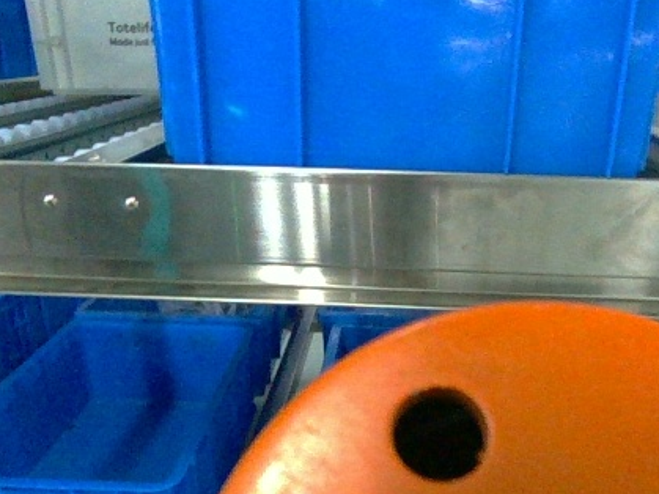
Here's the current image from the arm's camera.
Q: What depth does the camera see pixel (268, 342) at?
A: 115.7cm
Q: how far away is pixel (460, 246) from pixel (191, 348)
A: 77.3cm
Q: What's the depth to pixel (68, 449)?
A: 101.9cm
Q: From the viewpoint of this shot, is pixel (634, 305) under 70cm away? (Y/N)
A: Y
